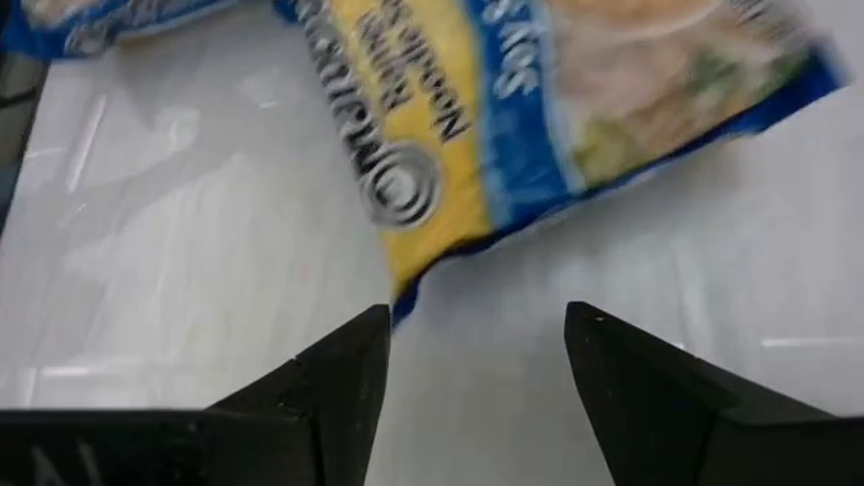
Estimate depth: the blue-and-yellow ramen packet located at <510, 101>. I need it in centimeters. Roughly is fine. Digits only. 11
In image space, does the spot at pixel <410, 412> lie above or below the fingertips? below
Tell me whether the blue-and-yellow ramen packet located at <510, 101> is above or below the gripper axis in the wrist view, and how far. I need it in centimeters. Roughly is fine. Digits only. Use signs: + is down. -5
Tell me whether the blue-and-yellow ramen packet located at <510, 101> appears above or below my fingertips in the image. above
